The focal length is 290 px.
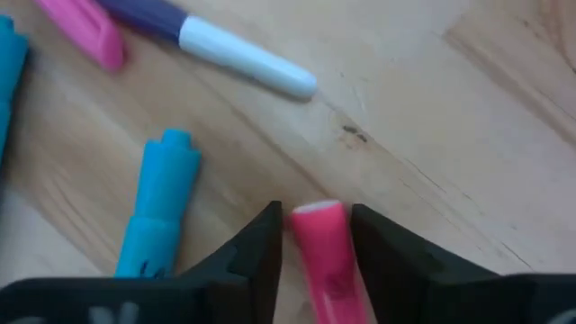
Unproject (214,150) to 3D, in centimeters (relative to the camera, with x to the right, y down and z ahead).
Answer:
(-2.6, -0.4, 10.4)

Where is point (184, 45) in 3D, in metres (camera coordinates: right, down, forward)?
(-0.036, -0.041, 0.100)

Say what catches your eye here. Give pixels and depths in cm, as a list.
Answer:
- pink marker (326, 256): 9.3 cm

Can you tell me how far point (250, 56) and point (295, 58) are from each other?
0.017m

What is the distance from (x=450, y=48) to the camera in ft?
0.358

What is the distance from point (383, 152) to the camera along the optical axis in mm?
107

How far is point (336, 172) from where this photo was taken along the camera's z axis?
106 mm

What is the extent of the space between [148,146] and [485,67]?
0.125 m

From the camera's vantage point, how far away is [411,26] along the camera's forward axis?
0.108 metres

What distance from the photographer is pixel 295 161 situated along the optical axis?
0.106m

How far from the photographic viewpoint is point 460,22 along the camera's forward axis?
10.9 centimetres

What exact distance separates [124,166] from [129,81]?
30 mm

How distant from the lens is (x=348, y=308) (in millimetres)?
95

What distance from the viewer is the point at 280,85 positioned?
0.104 meters
